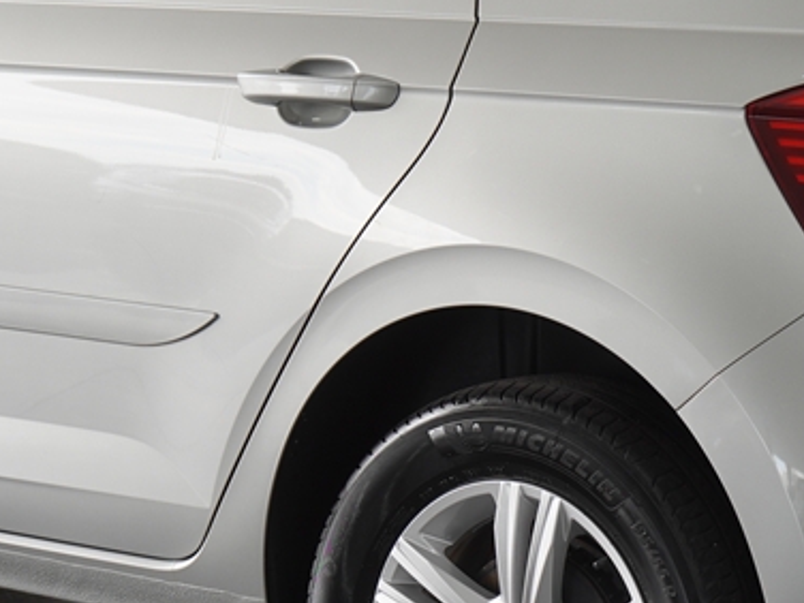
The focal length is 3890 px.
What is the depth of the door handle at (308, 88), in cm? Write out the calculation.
Edge pixels: (242, 95), (400, 86)
Actual size: about 18.0 cm
Size in pixels = sqrt((400 - 242)^2 + (95 - 86)^2) = 158 px
Distance from the camera = focal length * actual size / size in pixels = 3890 * 18.0 / 158 = 443.2 cm
